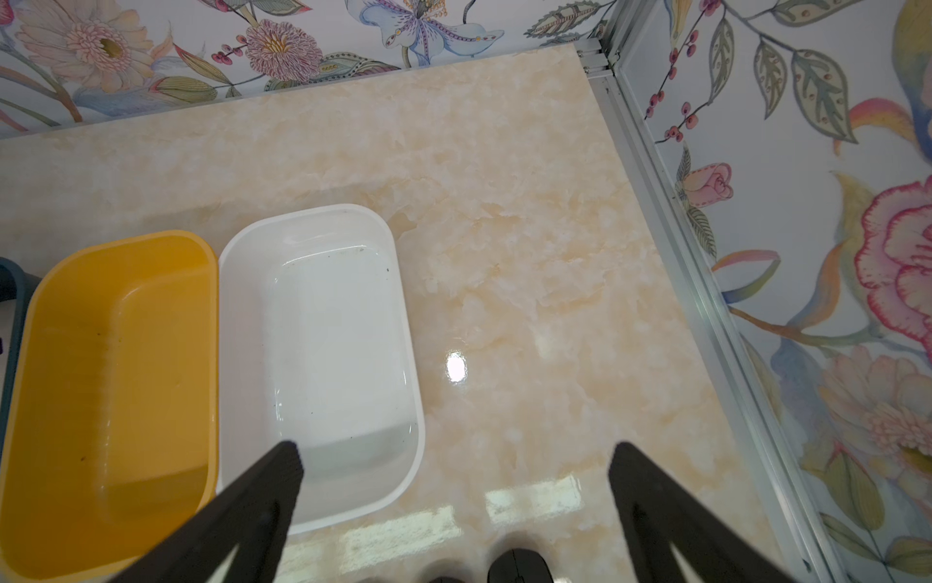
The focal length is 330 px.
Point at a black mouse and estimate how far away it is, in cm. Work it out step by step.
Location: (519, 565)
Endpoints: (490, 565), (547, 565)
Size in the image = 547 − 490 = 57 px
Real size ≈ 4.7 cm
Depth = focal length × real size / size in the image = 330 × 4.7 / 57 = 27.2 cm
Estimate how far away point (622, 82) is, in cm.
49.4
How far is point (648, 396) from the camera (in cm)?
33.0
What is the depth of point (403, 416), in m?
0.319
